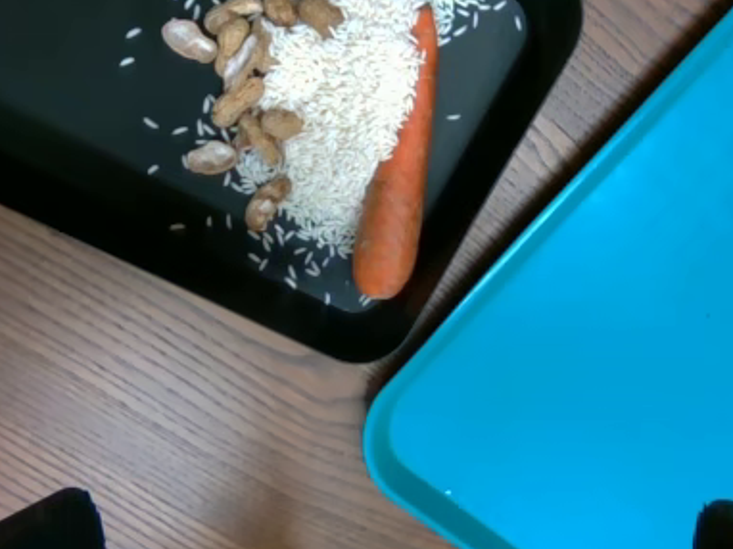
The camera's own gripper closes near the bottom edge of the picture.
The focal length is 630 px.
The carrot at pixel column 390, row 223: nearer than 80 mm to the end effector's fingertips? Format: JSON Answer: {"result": false}
